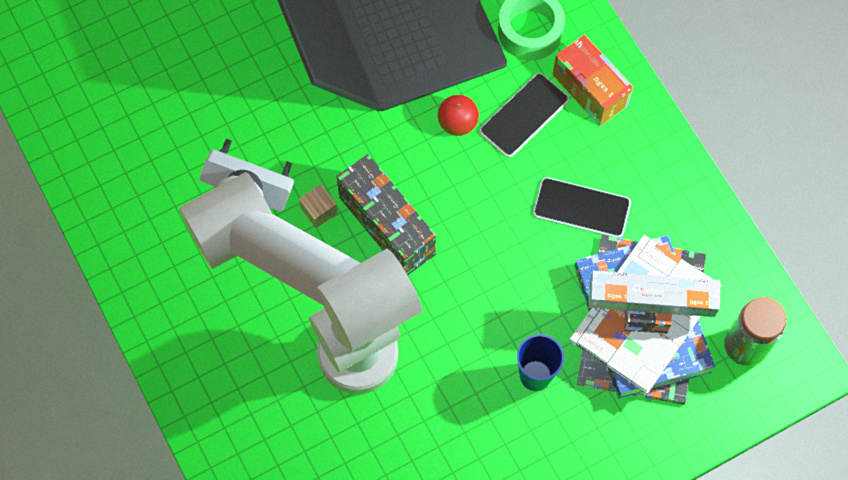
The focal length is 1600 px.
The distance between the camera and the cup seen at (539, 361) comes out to 248 cm.
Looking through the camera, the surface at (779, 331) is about 235 cm away.
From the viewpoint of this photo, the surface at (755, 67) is 345 cm away.
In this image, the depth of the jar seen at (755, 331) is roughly 235 cm.
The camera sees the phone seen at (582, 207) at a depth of 256 cm.
